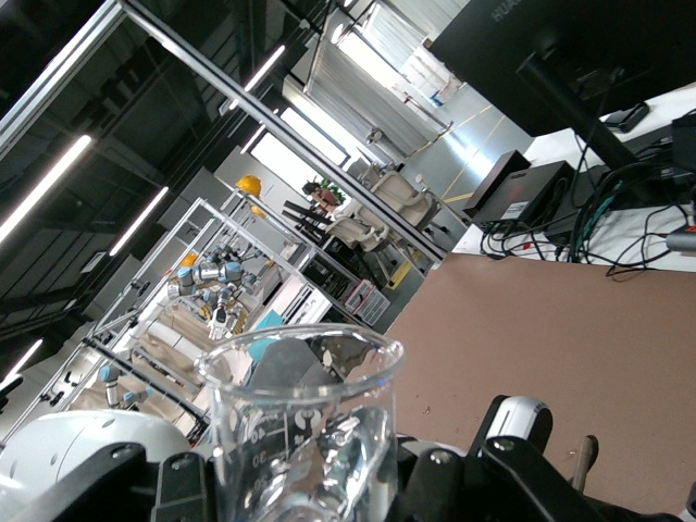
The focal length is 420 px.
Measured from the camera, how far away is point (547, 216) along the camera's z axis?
910 millimetres

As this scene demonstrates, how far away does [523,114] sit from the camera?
0.883 m

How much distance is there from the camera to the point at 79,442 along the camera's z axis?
38.4 cm

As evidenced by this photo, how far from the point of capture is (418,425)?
85.2 centimetres

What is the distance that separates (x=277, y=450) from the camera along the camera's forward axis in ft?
0.318

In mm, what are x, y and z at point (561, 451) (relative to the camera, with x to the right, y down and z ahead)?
(278, 249, 549)

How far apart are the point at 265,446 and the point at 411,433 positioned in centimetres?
82.8

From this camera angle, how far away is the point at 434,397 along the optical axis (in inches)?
34.28

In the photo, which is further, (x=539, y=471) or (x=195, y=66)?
(x=195, y=66)

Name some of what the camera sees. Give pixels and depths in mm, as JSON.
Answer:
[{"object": "cup", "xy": [307, 419], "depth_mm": 97}]

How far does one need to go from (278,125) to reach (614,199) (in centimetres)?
83.9

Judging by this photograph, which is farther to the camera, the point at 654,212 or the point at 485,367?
the point at 485,367

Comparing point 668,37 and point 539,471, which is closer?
point 539,471

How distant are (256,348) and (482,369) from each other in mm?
744

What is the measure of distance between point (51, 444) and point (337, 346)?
15.56 inches

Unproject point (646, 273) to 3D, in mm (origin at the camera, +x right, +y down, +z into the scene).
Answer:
(442, 16, 623)

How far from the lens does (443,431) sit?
2.549 ft

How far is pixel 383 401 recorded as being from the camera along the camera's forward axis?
0.345 ft
